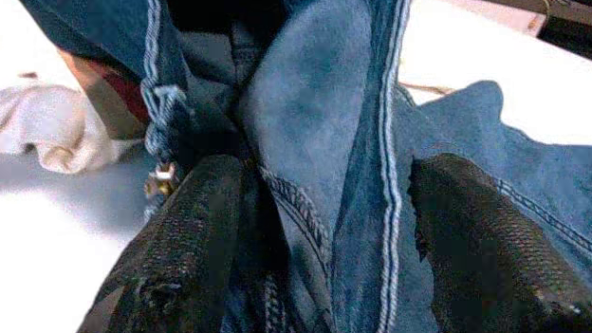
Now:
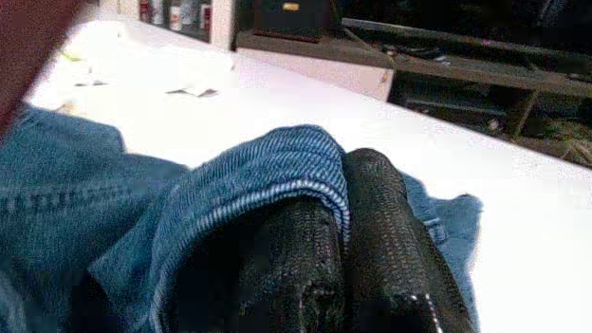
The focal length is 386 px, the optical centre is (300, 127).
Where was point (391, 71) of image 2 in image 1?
[542, 17]
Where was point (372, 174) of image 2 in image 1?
on the gripper
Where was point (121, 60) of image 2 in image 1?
out of view
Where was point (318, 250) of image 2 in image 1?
on the gripper
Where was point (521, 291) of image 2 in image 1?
out of view
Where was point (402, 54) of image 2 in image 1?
out of view
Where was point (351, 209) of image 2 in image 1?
on the gripper
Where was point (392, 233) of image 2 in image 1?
on the gripper
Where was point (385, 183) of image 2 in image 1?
on the gripper
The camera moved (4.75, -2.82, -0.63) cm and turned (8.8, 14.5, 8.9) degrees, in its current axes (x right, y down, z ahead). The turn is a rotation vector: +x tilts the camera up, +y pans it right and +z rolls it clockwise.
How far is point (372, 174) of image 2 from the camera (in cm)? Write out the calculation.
In image 1: it moves with the camera, so can't triangulate
Depth ≈ 8.0 cm
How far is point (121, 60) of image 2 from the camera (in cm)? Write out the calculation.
In image 1: out of view, so can't triangulate
Depth ≈ 57.0 cm
